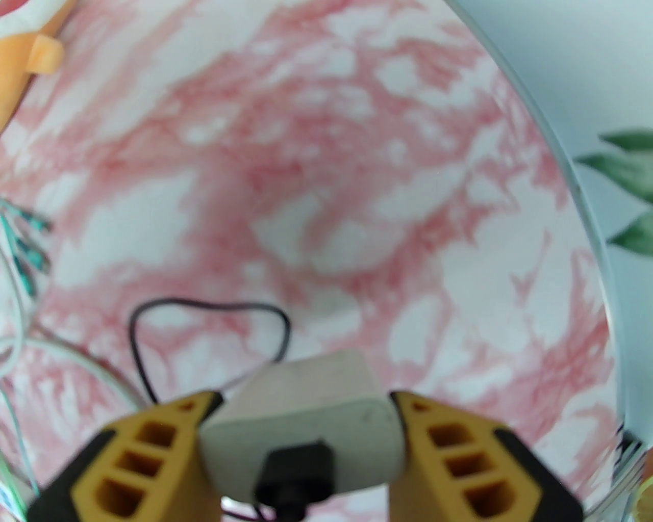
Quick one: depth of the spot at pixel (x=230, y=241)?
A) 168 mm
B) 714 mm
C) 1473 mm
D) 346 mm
A)
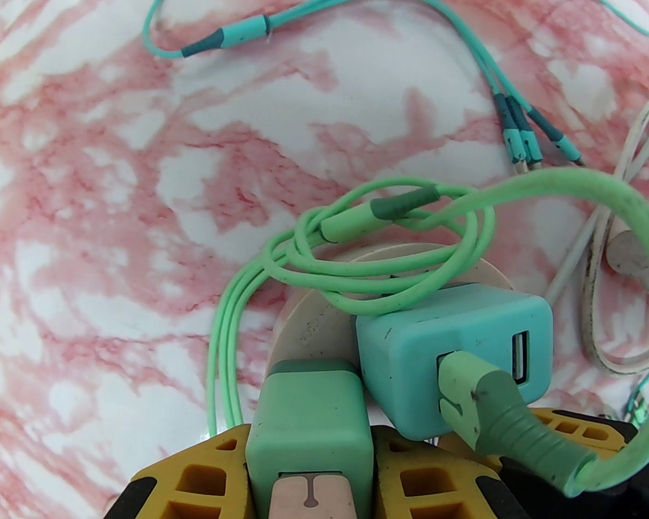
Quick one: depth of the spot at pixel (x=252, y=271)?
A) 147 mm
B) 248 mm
A)
